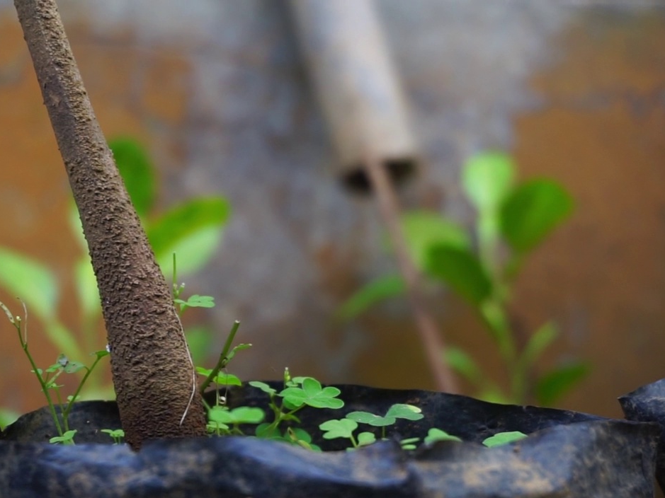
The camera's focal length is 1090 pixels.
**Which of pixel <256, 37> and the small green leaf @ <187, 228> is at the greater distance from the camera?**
pixel <256, 37>

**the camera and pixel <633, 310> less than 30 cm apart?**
No

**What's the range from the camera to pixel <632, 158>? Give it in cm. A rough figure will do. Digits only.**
59

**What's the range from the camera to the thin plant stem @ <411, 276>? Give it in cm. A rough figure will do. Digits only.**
53

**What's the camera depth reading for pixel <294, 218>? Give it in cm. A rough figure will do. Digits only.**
59

